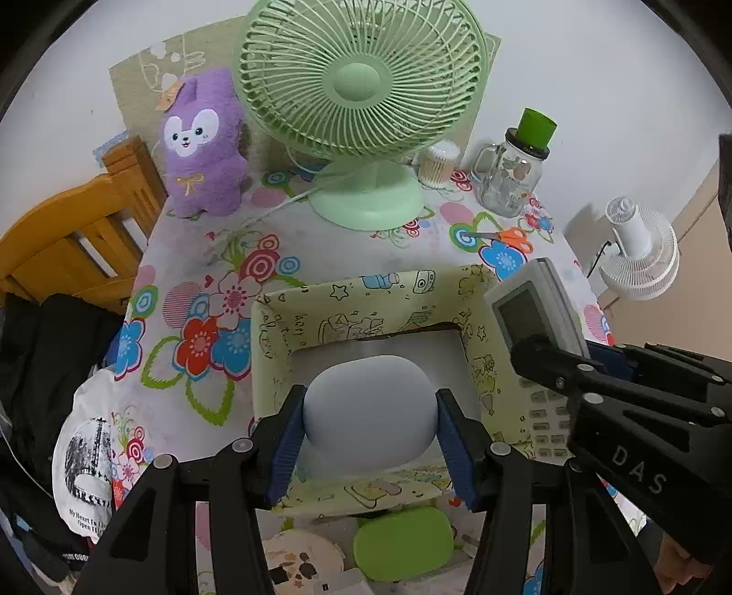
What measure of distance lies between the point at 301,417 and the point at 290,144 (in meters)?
0.264

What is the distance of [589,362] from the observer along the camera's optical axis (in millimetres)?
90

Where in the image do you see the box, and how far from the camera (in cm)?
(284, 330), 23.6 cm

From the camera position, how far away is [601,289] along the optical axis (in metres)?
1.023

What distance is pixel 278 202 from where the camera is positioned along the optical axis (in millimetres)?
387

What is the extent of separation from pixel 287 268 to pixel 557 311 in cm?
29.5

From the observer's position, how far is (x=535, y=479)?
0.205ft

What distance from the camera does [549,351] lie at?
110mm

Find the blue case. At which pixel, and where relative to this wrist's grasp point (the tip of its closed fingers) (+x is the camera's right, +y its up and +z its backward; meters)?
(368, 408), offset (0.000, 0.001, 0.026)

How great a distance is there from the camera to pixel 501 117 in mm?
377

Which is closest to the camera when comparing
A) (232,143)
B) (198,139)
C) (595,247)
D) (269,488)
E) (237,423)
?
(269,488)

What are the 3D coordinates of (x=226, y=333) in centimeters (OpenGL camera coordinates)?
(-15.9, -1.5, -28.5)

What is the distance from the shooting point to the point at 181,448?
221 mm

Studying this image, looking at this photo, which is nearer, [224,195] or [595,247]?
[224,195]

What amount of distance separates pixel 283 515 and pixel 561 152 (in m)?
0.760

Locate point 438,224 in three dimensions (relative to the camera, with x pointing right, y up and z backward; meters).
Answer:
(0.102, 0.141, -0.389)

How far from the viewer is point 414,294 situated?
22.5 cm

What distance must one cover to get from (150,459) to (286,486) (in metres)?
0.267

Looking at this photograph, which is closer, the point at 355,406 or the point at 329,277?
the point at 355,406
